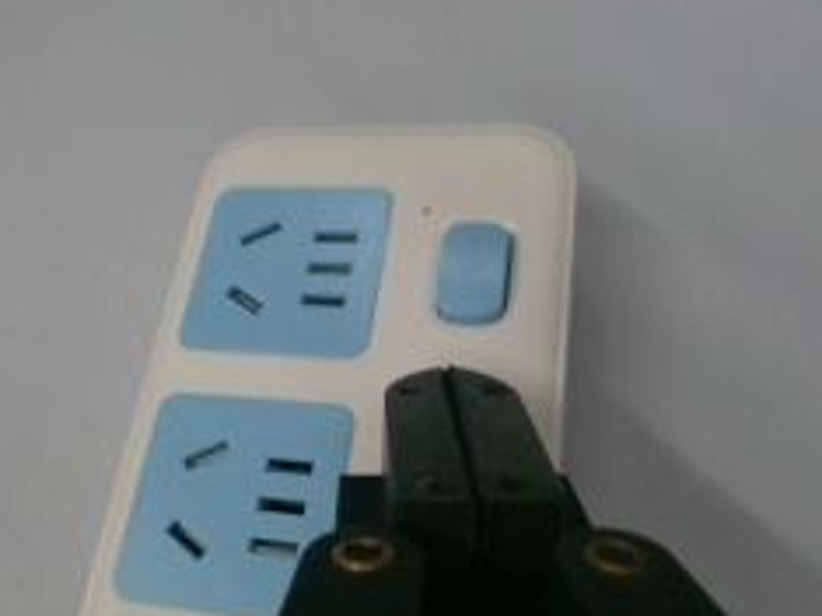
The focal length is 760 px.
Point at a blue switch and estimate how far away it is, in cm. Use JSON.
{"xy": [477, 271], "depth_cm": 12.5}
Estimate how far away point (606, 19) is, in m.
0.179
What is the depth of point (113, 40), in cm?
21.3
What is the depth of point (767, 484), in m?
0.131
